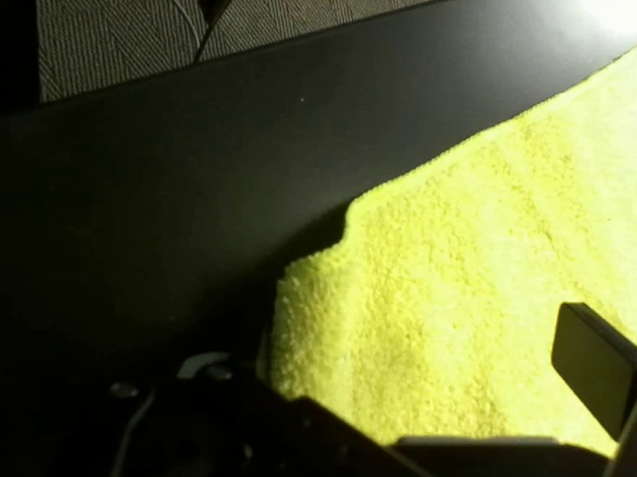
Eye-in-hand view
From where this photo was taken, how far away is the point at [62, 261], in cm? 14.2
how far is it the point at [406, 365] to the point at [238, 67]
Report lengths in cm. 11.5
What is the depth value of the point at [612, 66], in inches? 10.3
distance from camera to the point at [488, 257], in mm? 206
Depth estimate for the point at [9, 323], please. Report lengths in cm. 13.4
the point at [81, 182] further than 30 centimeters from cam Nope
